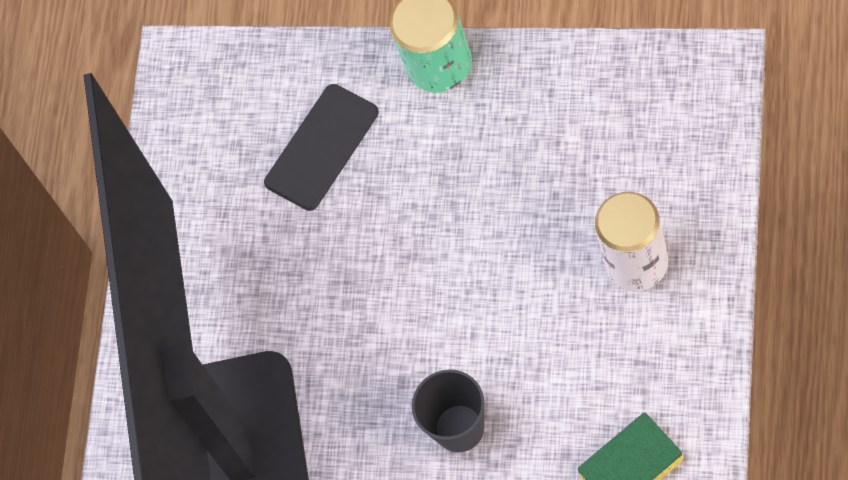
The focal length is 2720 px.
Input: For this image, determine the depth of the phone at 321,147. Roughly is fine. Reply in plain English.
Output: From the viewpoint of this photo, the phone at 321,147 is 10ft away.
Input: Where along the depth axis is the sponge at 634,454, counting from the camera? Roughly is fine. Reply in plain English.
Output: Measured from the camera, the sponge at 634,454 is 9ft away.
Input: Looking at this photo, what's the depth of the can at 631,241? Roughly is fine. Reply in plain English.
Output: The z-distance from the camera to the can at 631,241 is 9ft.
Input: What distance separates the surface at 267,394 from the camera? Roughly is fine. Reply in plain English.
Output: The surface at 267,394 is at a depth of 9ft.
